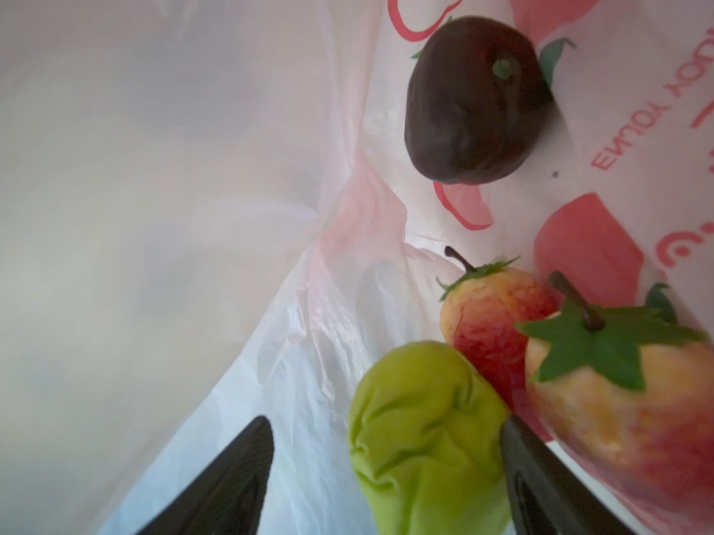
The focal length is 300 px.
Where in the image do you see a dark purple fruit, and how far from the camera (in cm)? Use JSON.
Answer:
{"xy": [471, 97], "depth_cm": 11.1}

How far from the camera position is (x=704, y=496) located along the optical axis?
0.068m

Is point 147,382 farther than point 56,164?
Yes

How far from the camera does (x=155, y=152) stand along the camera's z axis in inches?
13.09

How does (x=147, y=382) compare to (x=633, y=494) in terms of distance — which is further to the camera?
(x=147, y=382)

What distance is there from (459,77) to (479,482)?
0.440 feet

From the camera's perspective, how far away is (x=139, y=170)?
33.8 centimetres

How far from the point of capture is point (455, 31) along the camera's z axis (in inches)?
4.56

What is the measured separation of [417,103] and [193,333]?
16.10 inches

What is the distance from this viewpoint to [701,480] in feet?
0.220

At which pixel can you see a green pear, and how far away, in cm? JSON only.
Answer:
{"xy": [425, 435], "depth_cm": 9.7}

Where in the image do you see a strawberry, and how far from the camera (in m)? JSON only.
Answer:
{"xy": [495, 319], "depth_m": 0.125}

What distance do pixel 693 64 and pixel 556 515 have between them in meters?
0.111

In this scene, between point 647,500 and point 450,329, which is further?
point 450,329

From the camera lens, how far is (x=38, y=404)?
0.411 meters

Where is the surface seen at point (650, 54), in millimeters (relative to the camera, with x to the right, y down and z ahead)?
(85, -58, 78)

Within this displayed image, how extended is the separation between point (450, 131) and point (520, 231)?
0.203 feet

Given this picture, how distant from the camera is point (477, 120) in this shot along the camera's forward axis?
4.42 inches

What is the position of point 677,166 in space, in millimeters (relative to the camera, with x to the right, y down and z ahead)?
(86, -26, 72)

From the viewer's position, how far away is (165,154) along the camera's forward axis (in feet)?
1.103
